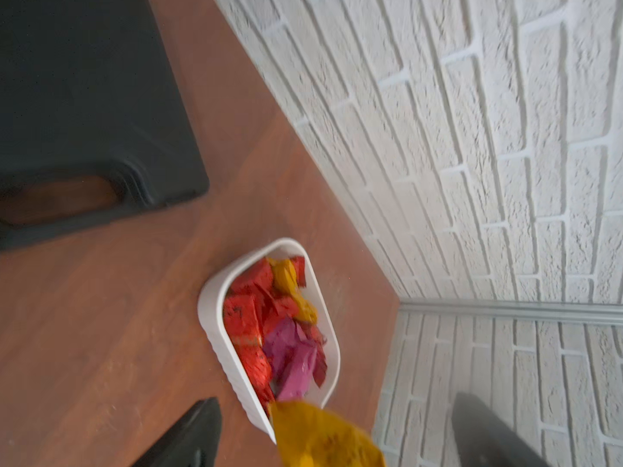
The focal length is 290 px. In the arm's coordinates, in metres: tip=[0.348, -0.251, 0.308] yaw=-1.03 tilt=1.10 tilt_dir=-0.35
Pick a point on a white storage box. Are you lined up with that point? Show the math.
White storage box: at (286, 247)
Going straight down, the gripper lands at: (57, 328)
Offset right in the picture: about 0.225 m
Offset up in the picture: about 0.084 m
Picture right, in the arm's axes = (cos(yaw), sin(yaw)) = (cos(-1.03), sin(-1.03)) = (0.515, -0.857)
Picture up, in the arm's axes = (-sin(yaw), cos(yaw)) = (0.857, 0.515)
Move = offset right * picture right + offset up * picture up = 0.225 * (0.515, -0.857) + 0.084 * (0.857, 0.515) = (0.188, -0.150) m
New position = tip + move = (0.348, -0.251) + (0.188, -0.150) = (0.536, -0.401) m
Length of the move = sqrt(0.188^2 + (-0.150)^2) = 0.241 m
Lined up (within 0.02 m)? 0.241 >= 0.02, so no
